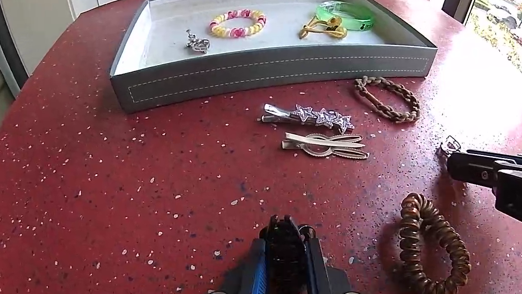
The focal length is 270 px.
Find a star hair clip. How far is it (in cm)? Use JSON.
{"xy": [304, 115], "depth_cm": 17.7}
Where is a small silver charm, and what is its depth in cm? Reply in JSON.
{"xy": [194, 44], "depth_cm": 23.0}
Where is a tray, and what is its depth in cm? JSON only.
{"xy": [153, 70], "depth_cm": 16.1}
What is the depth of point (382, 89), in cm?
21.9
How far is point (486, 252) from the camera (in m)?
0.14
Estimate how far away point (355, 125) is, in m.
0.19
